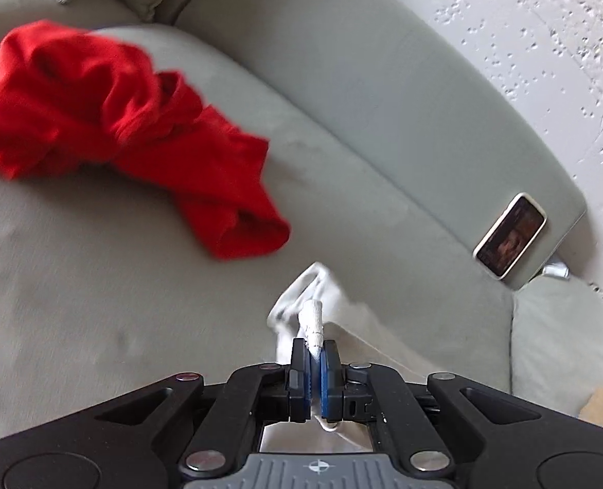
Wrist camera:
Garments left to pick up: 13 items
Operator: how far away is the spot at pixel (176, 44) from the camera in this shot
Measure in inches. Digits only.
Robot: 20.1
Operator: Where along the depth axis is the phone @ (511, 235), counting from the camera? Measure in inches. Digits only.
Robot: 24.1
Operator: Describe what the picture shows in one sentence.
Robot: A black gripper is over a grey sofa with a crumpled red cloth, a whitish cloth near the jaws, and a phone leaning at the right.
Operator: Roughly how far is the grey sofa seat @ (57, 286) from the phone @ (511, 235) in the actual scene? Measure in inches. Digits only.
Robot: 26.4
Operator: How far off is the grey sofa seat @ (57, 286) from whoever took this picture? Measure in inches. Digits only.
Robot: 7.9
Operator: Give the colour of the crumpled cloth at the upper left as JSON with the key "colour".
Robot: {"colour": "red"}
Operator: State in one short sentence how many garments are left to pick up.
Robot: There are 13 items left to pick up.
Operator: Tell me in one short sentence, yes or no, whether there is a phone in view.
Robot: Yes, there is a phone in view.
